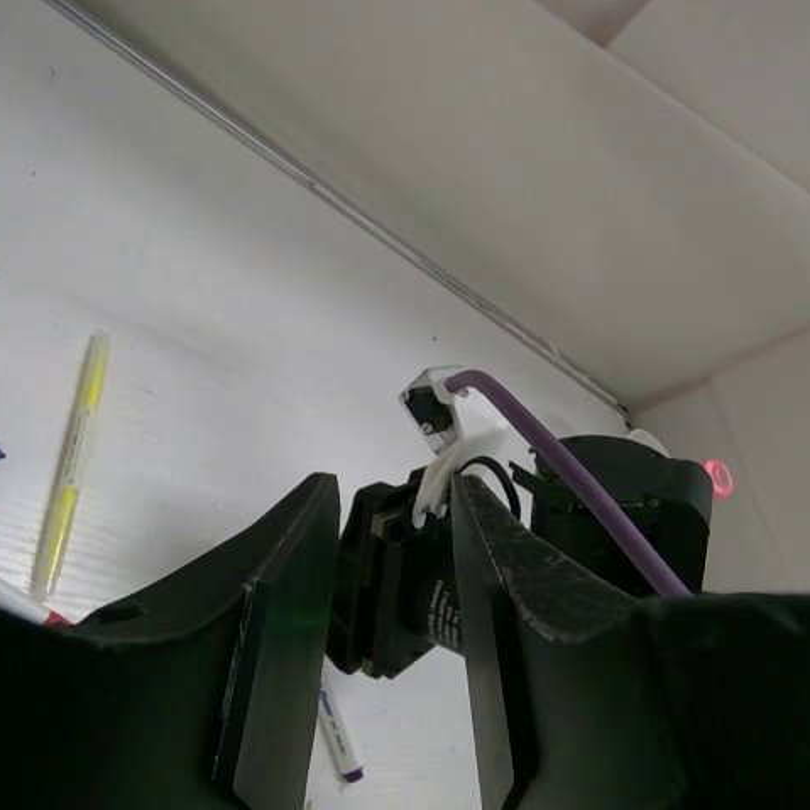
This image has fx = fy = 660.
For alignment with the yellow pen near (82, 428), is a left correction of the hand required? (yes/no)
Yes.
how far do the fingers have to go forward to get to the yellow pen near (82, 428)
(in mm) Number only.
134
